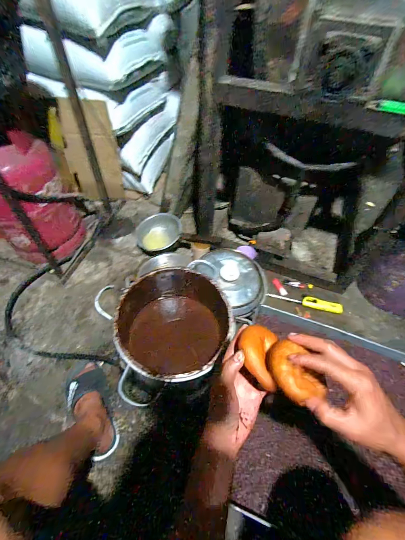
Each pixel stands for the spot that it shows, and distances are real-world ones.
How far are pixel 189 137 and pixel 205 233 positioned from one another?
381 millimetres

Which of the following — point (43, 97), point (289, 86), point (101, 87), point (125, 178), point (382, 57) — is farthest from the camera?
point (125, 178)

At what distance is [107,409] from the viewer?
720 millimetres

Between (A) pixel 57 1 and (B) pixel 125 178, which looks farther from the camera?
(B) pixel 125 178

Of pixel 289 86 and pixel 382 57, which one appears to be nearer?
pixel 382 57

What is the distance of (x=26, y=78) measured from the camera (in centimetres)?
78.2

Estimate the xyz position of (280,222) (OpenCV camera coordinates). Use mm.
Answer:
(312, -189, 1041)

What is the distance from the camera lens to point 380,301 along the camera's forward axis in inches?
37.78

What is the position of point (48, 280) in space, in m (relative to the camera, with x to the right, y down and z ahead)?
(-0.582, 0.040, 0.982)

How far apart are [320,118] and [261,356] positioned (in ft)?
2.326

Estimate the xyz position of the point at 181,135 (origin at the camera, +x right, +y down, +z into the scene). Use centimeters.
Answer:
(-7.0, -44.7, 86.3)

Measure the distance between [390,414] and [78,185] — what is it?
1156 mm

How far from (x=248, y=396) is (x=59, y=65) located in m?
1.096

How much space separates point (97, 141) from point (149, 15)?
0.526 m

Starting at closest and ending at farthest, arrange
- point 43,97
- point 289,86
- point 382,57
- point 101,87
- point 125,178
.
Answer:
point 382,57 → point 289,86 → point 43,97 → point 101,87 → point 125,178

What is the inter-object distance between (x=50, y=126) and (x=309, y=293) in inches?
44.42

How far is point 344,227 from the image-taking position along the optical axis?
4.004 ft

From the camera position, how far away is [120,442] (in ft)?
2.301

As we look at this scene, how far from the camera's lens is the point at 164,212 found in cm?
111.1

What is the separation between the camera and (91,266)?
3.462 feet

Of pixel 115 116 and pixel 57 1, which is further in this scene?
pixel 115 116

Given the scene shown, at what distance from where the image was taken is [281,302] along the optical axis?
100.2cm

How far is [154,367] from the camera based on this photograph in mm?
637
